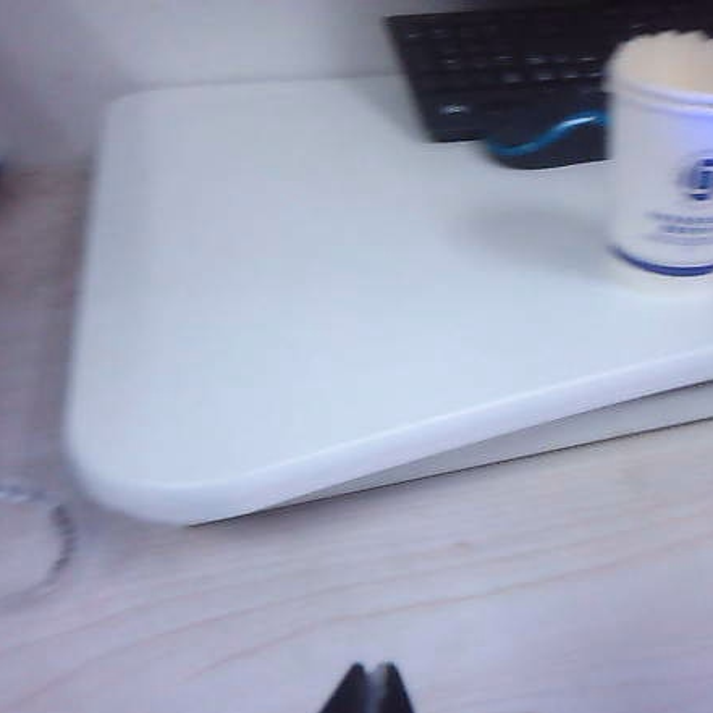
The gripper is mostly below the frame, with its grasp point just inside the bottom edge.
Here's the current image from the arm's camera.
Q: Does the white paper cup lie closer than 20 cm to the tips of the claw? Answer yes or no.
A: No
